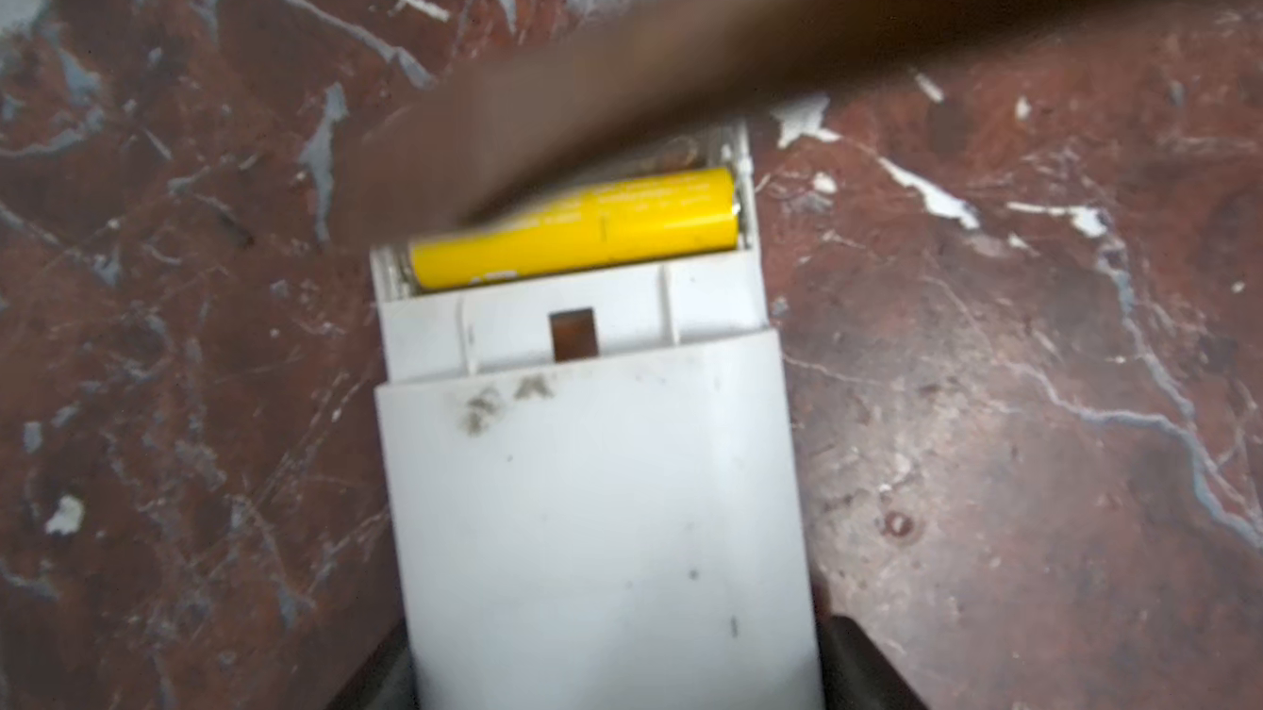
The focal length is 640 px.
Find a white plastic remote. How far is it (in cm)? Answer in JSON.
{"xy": [580, 475], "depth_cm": 8.1}
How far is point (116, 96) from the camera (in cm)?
9.8
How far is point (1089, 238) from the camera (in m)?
0.096
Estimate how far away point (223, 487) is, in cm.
9.8
